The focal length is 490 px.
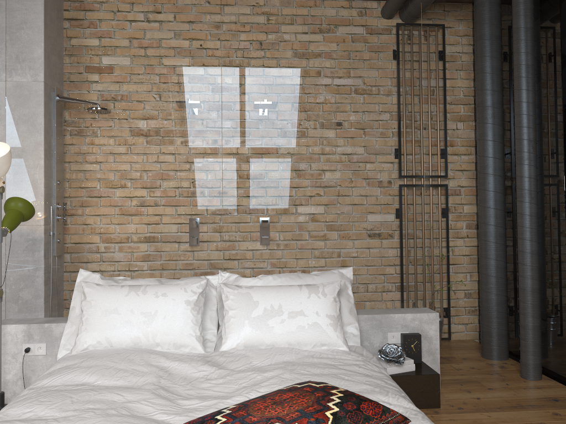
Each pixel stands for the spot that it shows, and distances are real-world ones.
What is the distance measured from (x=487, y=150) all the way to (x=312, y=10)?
69.1 inches

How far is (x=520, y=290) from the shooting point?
3.41 m

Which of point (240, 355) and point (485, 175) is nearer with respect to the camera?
point (240, 355)

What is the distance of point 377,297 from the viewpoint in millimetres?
3391

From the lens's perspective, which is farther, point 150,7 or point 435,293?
point 435,293

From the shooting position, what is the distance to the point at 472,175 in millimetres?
4562

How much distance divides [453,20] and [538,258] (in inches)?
96.2

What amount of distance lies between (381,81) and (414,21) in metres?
0.50

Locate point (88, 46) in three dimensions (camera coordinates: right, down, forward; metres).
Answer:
(-1.30, -1.10, 3.27)

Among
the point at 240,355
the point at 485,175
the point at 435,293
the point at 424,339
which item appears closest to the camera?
the point at 240,355

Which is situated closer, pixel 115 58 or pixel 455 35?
pixel 115 58

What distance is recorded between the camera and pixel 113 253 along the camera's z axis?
325 centimetres

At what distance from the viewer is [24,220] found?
3063mm

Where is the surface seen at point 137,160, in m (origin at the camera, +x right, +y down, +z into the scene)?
(-0.97, -0.34, 3.28)

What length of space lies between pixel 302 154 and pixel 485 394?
194cm

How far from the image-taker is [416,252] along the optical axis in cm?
342

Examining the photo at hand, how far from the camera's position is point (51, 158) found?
3.23m

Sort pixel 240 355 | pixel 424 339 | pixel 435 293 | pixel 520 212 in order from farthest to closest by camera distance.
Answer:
pixel 435 293 → pixel 520 212 → pixel 424 339 → pixel 240 355

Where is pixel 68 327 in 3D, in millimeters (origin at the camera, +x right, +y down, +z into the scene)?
(-1237, 664, 2824)

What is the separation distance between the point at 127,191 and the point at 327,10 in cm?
185

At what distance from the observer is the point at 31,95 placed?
3.23 m

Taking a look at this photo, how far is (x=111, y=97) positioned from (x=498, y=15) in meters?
3.05

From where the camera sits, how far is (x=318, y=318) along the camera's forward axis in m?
2.74
